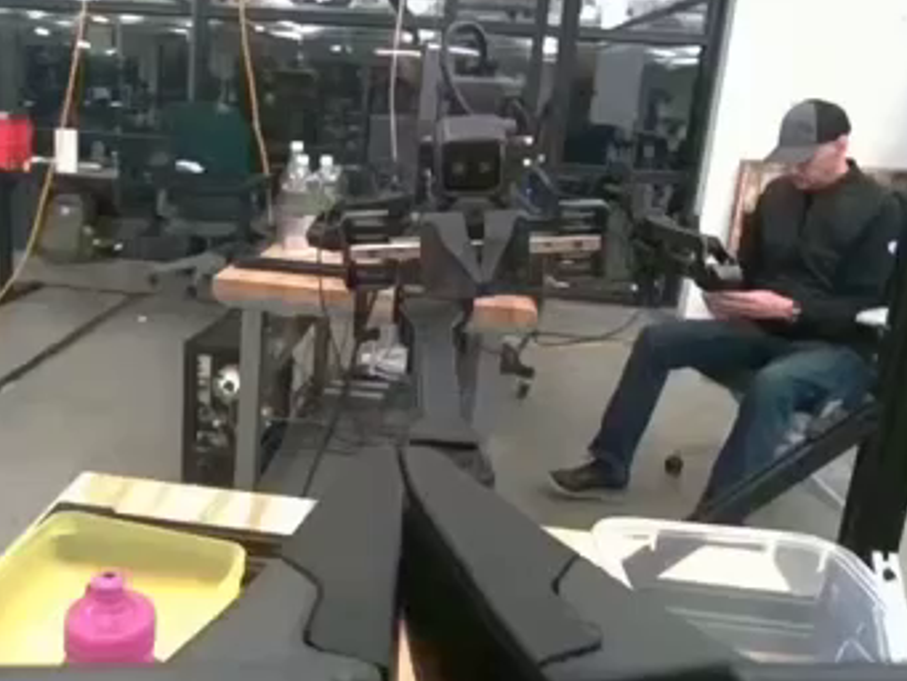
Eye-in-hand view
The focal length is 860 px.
**How far away from the fingertips is the purple bottle?
1. 885 millimeters
2. 217 millimeters
3. 107 millimeters
4. 438 millimeters**
4.

